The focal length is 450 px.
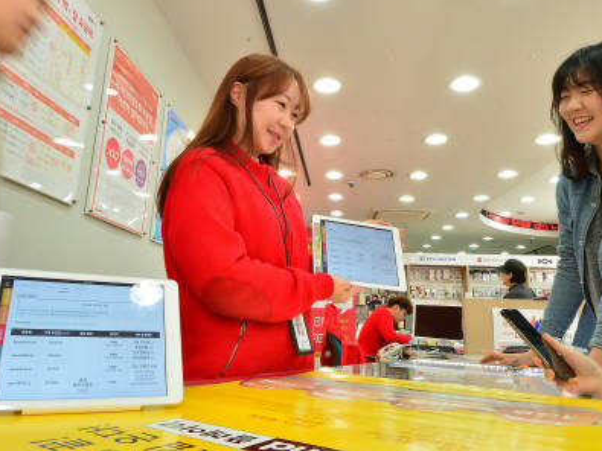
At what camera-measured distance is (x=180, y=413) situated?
22.7 inches

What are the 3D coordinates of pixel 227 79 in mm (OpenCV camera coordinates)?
(-197, -386, 1202)

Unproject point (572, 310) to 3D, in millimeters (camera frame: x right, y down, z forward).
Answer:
(848, 268, 1447)

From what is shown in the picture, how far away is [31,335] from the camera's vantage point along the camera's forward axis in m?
0.60

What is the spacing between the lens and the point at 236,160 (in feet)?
3.65

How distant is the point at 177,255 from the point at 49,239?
1037 mm

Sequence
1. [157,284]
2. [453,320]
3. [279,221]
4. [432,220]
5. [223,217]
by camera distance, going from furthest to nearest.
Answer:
1. [432,220]
2. [453,320]
3. [279,221]
4. [223,217]
5. [157,284]

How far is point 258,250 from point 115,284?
15.0 inches

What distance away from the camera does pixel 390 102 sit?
4.05 meters

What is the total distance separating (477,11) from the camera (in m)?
2.88

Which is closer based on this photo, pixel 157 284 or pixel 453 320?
pixel 157 284

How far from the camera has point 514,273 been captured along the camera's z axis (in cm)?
424

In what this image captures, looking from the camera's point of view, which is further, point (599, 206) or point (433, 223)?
point (433, 223)

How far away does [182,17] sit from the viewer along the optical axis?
283 centimetres

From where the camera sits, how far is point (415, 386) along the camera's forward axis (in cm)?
90

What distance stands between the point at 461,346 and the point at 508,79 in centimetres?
214

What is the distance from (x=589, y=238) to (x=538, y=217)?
881cm

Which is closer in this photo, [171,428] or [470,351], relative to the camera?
[171,428]

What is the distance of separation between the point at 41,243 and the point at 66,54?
0.74 metres

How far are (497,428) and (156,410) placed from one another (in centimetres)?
44

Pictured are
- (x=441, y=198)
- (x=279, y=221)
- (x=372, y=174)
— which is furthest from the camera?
(x=441, y=198)

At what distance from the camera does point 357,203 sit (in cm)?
750

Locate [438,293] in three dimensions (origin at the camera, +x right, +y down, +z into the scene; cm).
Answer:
(272, 137, 912)
